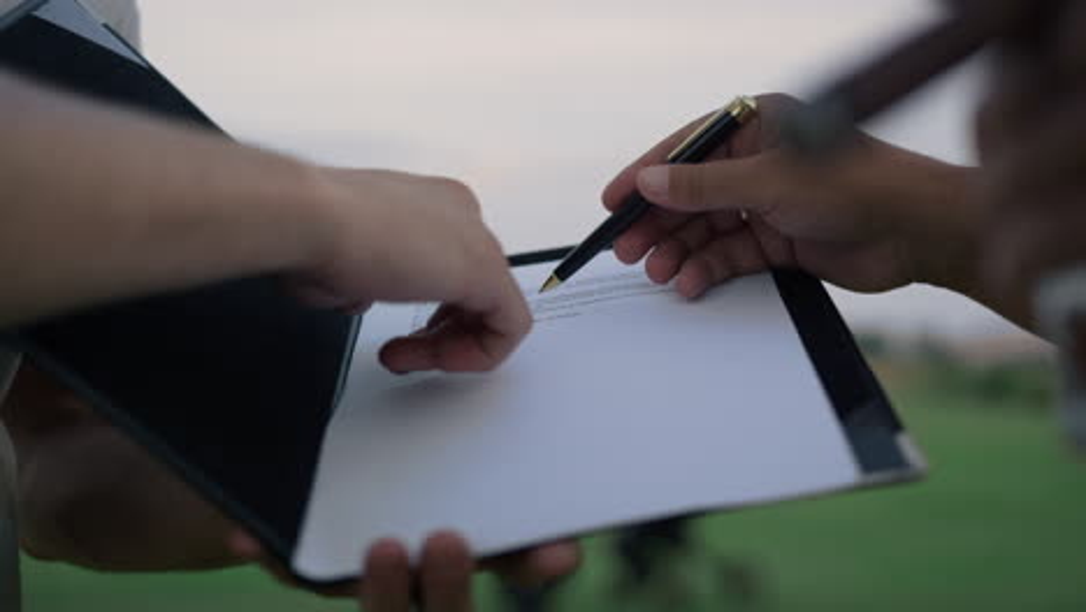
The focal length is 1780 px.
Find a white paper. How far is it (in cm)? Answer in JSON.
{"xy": [578, 423], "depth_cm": 69.1}
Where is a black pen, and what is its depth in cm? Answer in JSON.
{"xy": [639, 202], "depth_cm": 84.9}
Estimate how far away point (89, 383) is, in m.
0.619
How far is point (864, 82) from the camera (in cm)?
53.2
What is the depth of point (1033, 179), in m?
0.543
